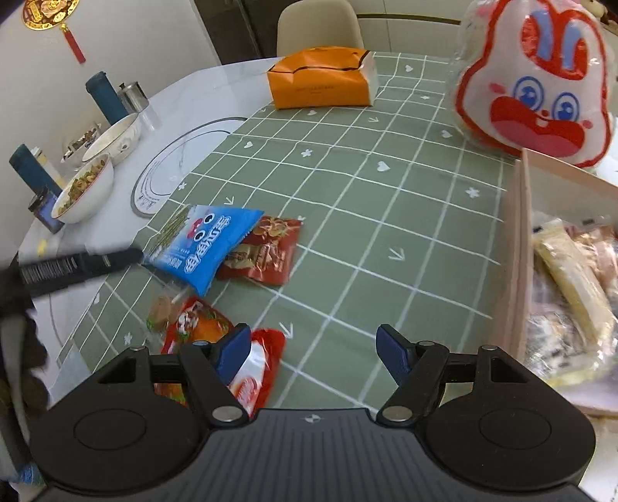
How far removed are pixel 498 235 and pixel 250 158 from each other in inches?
12.26

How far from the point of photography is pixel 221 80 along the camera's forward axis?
0.66 meters

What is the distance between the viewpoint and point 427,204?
0.852ft

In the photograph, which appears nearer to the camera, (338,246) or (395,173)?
(338,246)

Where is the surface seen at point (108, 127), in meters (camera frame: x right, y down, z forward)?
(-0.595, -0.389, 0.621)

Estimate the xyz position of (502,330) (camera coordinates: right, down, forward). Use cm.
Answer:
(11.9, 4.4, 14.8)

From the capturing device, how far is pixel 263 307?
239 mm

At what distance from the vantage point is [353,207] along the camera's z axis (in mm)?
277

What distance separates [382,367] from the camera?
191mm

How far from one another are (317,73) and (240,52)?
163.3 cm

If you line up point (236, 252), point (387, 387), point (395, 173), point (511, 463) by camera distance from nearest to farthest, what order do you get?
1. point (511, 463)
2. point (387, 387)
3. point (236, 252)
4. point (395, 173)

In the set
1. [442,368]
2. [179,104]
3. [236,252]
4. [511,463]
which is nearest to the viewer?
[511,463]

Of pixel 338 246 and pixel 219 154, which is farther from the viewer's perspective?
pixel 219 154

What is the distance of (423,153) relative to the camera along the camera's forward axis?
0.983 ft

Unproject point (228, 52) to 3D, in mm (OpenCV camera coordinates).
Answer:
(-574, -1413, 1532)

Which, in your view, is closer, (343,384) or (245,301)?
(343,384)

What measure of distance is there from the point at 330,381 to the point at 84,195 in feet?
1.61

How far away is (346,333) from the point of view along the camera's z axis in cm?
21.2

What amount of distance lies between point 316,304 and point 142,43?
1.96m

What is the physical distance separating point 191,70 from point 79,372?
2.00m

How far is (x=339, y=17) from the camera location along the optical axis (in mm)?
885

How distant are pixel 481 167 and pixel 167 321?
0.36 metres

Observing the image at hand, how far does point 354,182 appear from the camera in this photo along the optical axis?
11.66 inches
